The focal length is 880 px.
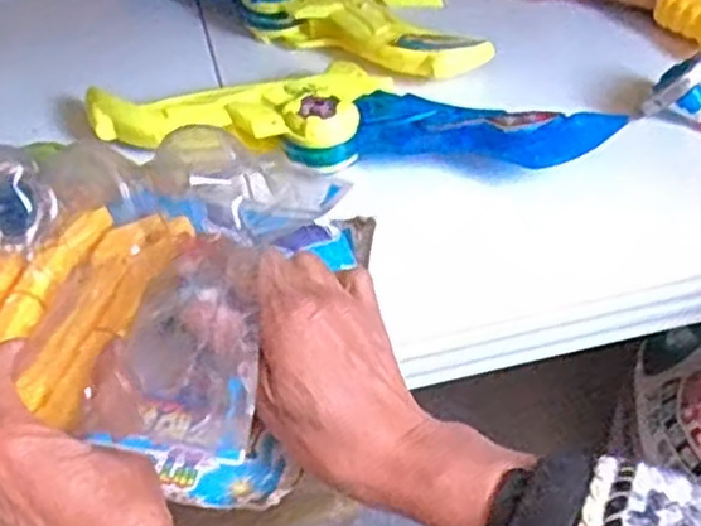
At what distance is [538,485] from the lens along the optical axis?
12.52 inches

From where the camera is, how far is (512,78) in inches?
22.21

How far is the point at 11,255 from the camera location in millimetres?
449

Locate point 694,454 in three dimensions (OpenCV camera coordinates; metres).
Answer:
(0.236, 0.132, 0.595)

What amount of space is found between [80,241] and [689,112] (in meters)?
0.354

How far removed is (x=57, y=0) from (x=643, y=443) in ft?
1.789

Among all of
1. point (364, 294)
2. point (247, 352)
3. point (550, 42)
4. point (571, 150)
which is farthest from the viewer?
point (550, 42)

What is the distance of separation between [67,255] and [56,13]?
281 millimetres

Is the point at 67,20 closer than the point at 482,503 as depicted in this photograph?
No

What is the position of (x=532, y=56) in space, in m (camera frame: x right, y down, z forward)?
(0.118, -0.134, 0.580)

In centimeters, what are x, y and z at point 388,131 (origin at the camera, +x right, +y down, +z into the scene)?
(2.2, -7.4, 50.1)

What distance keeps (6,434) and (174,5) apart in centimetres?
39.5

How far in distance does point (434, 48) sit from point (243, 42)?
0.140 metres

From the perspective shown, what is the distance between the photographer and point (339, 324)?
1.214ft

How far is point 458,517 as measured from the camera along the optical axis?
0.331 metres

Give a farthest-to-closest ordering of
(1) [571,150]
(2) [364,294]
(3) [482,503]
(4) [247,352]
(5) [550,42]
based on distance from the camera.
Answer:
(5) [550,42] > (1) [571,150] > (2) [364,294] > (4) [247,352] > (3) [482,503]

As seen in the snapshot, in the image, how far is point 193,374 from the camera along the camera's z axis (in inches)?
16.15

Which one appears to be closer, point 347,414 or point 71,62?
point 347,414

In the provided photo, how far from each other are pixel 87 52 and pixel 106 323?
268mm

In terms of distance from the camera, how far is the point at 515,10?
612 millimetres

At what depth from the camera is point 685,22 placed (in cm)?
56.9

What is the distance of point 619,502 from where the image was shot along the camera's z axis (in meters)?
0.311

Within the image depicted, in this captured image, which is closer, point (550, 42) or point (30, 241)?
point (30, 241)
